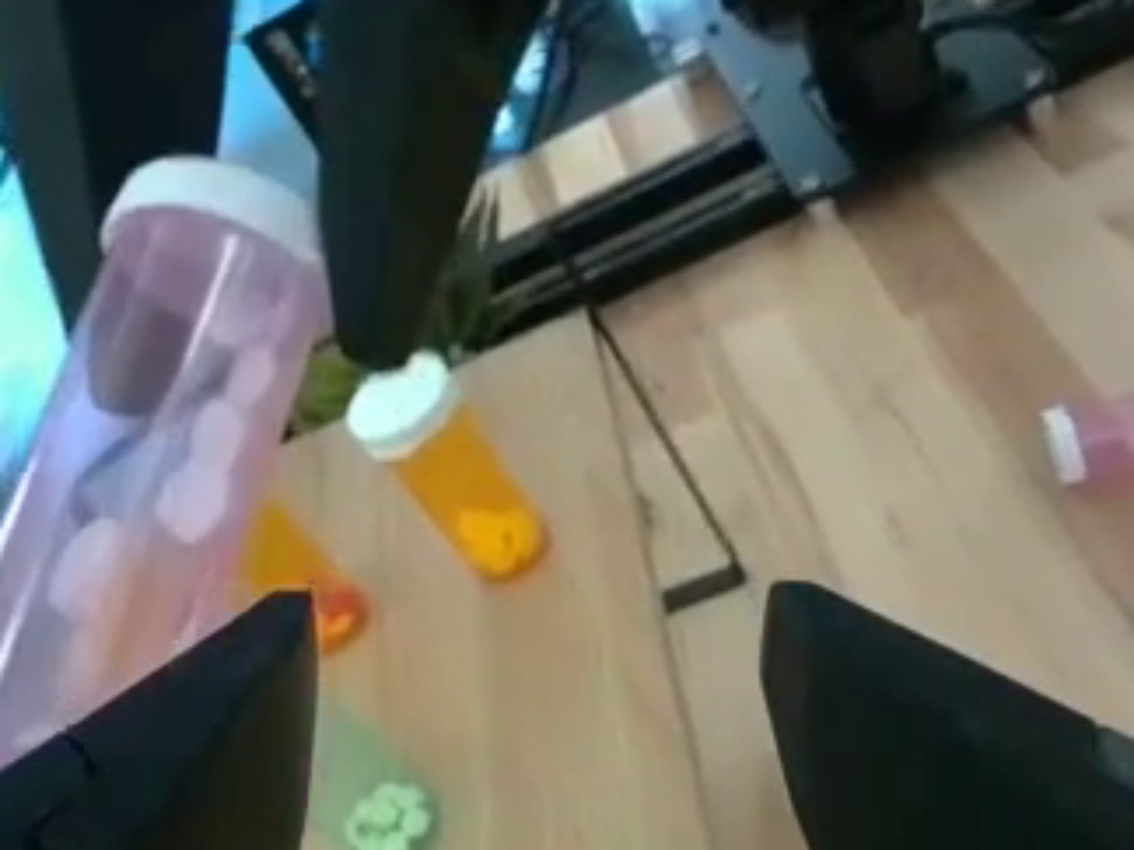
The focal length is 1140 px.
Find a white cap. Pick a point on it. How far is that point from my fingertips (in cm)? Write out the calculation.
Where the fingertips would meet: at (537, 639), depth ~ 11.0 cm
White cap: at (393, 418), depth ~ 26.0 cm
Ahead = object depth - fingertip depth = 26.0 - 11.0 = 15.0 cm
Right of the fingertips ~ -1.9 cm
Down from the fingertips ~ -2.4 cm
Distance = sqrt(ahead**2 + right**2 + down**2) = sqrt(15.0**2 + (-1.9)**2 + (-2.4)**2) = 15.3 cm
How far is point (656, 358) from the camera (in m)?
0.552
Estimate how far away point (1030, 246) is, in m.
0.481
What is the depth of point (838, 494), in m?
0.445
